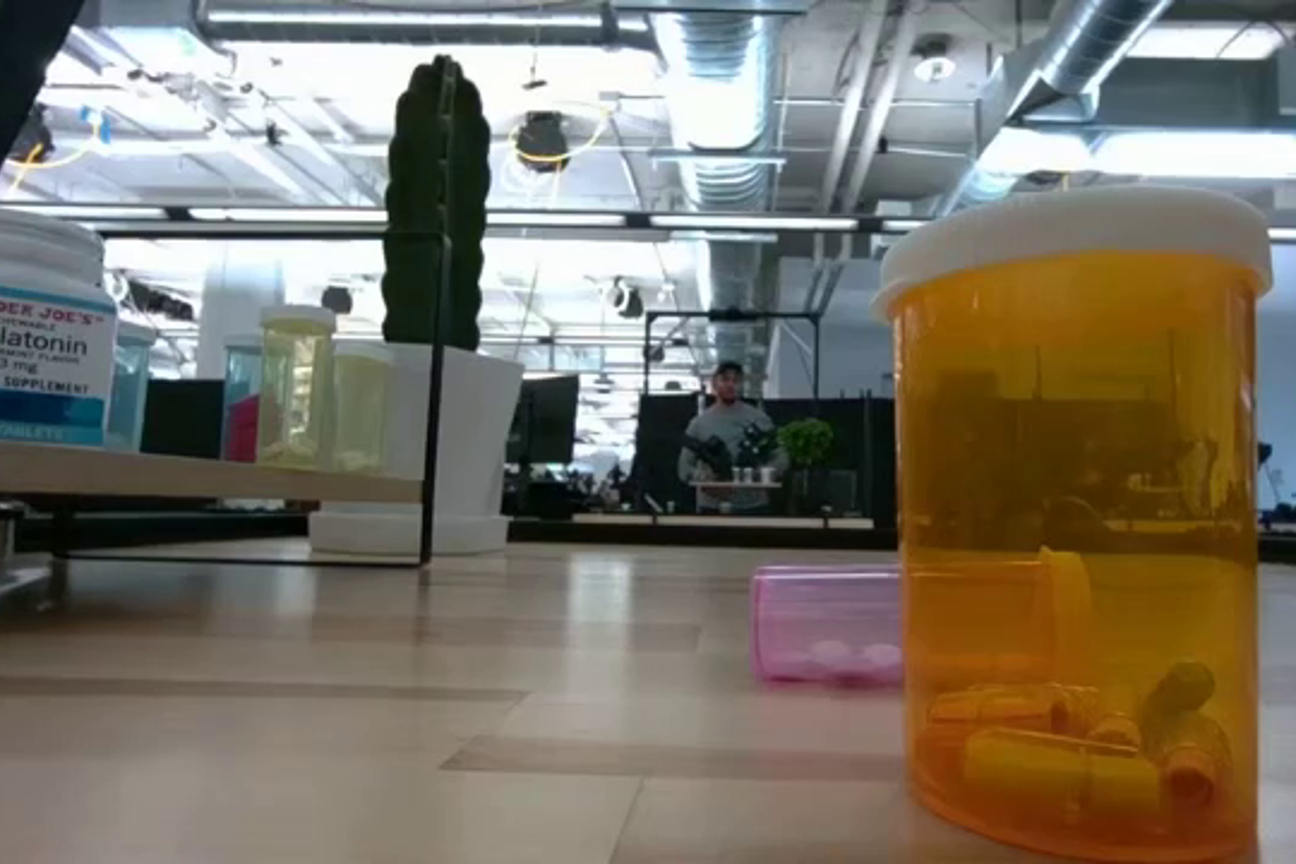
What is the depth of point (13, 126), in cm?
40.7
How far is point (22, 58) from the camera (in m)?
0.399
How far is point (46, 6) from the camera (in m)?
0.402
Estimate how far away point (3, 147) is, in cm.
40.6
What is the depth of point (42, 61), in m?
0.410
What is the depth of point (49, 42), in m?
0.410
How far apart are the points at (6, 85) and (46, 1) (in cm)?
4.8
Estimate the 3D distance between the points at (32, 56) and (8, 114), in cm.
3.2
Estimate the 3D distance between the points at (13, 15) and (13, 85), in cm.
3.4
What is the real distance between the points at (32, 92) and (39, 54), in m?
0.020
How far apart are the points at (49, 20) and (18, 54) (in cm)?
2.5
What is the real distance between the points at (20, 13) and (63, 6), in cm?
2.6
